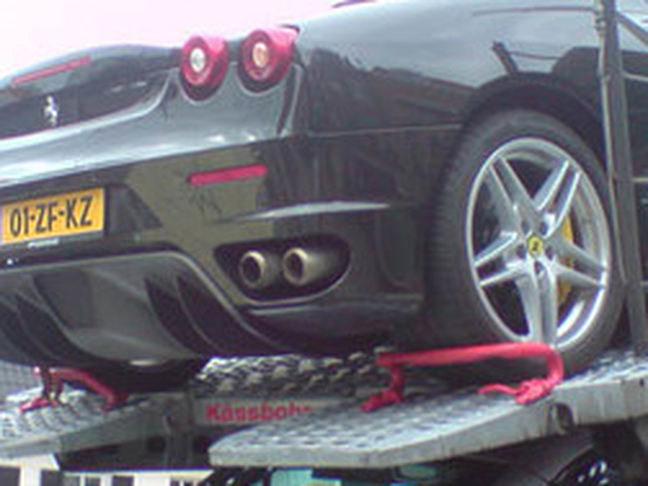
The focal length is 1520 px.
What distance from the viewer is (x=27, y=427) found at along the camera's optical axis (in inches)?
179

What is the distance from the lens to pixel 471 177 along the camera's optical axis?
3.75 meters

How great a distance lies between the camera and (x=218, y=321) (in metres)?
3.75

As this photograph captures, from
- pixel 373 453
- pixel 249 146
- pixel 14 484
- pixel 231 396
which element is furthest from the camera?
pixel 14 484

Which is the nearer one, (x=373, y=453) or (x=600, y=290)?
(x=373, y=453)

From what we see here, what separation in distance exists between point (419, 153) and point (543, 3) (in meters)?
0.78

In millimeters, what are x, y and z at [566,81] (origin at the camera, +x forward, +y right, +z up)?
(4076, 650, 433)

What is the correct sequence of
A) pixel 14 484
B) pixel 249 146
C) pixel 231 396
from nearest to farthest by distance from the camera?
pixel 249 146
pixel 231 396
pixel 14 484

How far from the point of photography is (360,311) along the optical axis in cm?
359

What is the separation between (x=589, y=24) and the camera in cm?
426

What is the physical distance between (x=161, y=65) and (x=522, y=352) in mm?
1165

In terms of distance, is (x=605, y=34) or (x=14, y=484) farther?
(x=14, y=484)

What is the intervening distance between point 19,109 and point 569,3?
1.58 m

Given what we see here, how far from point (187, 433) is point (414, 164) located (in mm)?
1256

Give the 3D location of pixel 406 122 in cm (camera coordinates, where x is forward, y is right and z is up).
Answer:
(367, 20, 29)

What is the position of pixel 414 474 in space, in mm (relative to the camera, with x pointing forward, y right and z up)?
(3714, 216, -553)

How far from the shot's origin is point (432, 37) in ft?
12.6

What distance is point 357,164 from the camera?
361 centimetres

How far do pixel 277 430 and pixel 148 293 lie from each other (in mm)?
538

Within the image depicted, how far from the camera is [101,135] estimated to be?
12.8 ft

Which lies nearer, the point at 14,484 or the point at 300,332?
the point at 300,332

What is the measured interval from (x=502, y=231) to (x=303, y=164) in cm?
58

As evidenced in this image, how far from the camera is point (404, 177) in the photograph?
3.65m
